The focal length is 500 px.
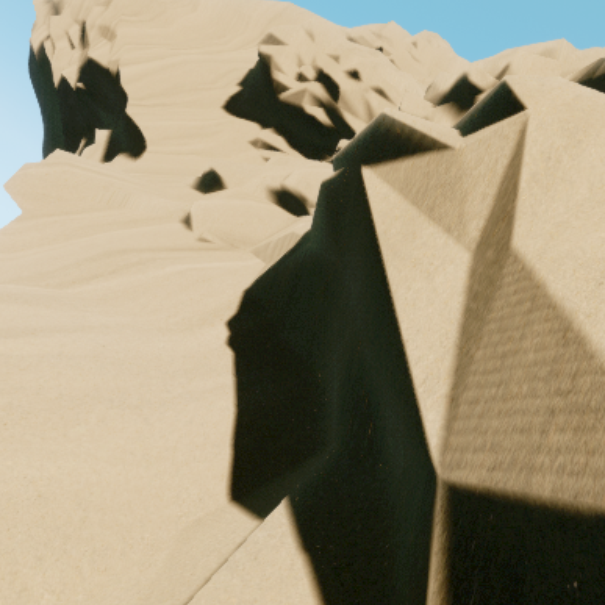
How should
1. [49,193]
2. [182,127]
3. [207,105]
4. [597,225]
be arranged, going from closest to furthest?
[597,225], [49,193], [182,127], [207,105]

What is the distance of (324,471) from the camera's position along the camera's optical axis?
6.91ft

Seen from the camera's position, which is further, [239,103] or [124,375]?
[239,103]

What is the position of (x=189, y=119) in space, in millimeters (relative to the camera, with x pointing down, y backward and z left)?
(-4677, -12648, 2823)

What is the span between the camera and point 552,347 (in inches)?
47.0

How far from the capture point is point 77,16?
67.7 feet

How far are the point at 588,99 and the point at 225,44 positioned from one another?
64.0ft

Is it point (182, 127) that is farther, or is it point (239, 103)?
point (239, 103)

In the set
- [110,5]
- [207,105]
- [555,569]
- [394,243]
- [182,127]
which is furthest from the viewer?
[110,5]

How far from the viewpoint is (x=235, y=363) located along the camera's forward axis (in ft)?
10.9

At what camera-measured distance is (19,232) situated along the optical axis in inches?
238

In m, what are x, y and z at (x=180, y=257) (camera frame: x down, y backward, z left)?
(-0.46, -4.96, 1.17)

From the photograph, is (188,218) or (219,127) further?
(219,127)

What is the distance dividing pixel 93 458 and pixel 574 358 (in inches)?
81.8

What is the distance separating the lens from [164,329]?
364 cm

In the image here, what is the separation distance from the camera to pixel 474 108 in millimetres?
2882

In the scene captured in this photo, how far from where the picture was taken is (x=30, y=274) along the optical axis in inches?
183

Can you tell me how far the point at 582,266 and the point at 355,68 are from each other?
1083cm

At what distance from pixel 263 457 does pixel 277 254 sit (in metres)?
2.50

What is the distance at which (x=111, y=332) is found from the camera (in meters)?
3.41

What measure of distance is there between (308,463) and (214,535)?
0.60 m

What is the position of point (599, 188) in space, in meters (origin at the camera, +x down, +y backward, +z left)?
(-0.41, -1.66, -1.05)

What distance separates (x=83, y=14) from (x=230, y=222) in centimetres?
1972
